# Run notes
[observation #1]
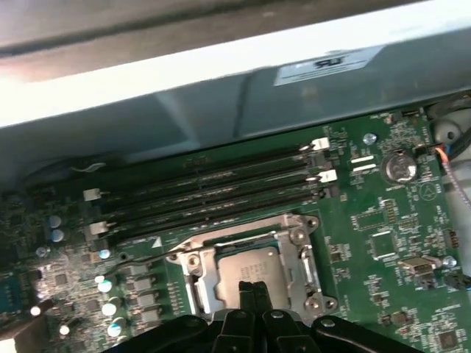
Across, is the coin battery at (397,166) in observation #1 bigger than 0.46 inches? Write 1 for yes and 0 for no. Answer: 1
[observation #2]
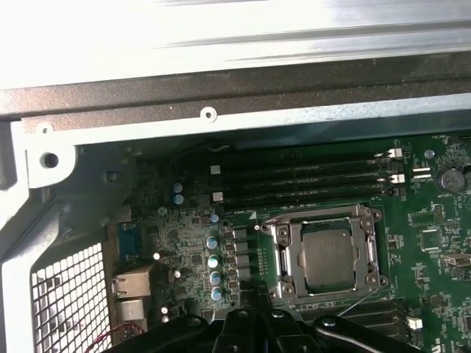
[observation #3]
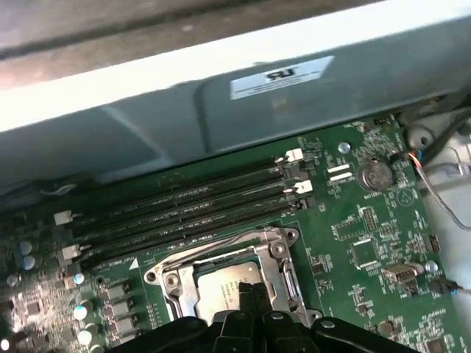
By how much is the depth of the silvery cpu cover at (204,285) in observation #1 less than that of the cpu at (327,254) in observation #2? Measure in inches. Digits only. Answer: 1.9
